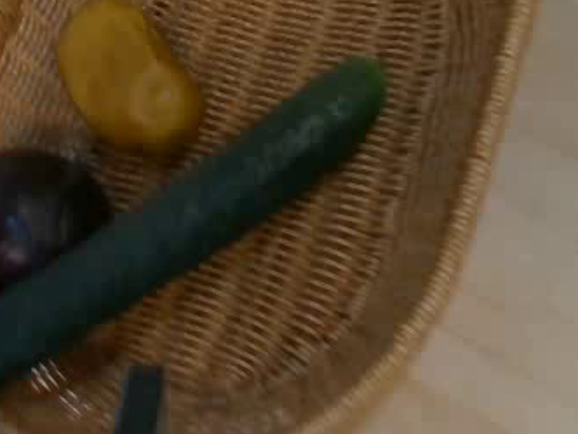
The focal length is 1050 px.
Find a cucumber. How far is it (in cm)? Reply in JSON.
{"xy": [112, 265], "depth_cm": 44.5}
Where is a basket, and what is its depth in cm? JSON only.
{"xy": [512, 56], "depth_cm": 41.9}
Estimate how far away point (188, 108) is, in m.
0.51
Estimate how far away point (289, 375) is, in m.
0.48
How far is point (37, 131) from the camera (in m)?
0.56
